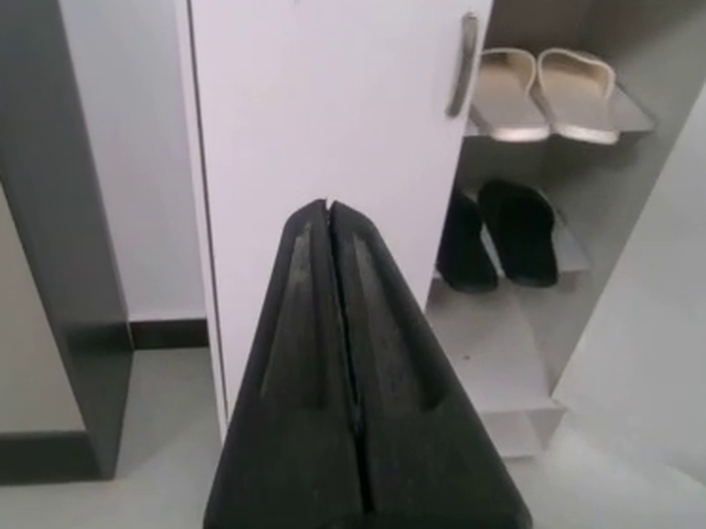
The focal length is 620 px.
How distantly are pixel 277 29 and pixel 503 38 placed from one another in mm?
390

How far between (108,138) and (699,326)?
0.693 metres

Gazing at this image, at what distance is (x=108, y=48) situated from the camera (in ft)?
2.191

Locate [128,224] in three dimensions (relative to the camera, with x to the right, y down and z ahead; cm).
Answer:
(-31.5, -5.6, 83.8)

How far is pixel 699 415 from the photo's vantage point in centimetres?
71.7

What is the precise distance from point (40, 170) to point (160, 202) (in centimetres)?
26.0

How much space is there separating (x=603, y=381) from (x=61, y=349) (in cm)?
62.0

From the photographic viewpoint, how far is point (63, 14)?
0.636 meters

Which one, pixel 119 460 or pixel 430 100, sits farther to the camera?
pixel 119 460

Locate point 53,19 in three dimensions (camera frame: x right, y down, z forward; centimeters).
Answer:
(-31.3, -25.7, 60.6)

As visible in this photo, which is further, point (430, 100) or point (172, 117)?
point (172, 117)

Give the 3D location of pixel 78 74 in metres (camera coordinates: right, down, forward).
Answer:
(-0.321, -0.222, 0.682)

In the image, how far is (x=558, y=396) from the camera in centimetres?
82.0

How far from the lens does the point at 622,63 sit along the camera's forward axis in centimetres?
66.7

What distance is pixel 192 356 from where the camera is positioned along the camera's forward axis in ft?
3.157

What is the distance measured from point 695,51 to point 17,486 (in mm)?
914

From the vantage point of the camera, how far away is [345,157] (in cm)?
52.5

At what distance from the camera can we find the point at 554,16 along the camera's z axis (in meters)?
0.728

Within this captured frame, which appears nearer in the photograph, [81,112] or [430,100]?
[430,100]

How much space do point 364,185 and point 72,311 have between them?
362 mm

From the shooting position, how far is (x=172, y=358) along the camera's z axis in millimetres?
954
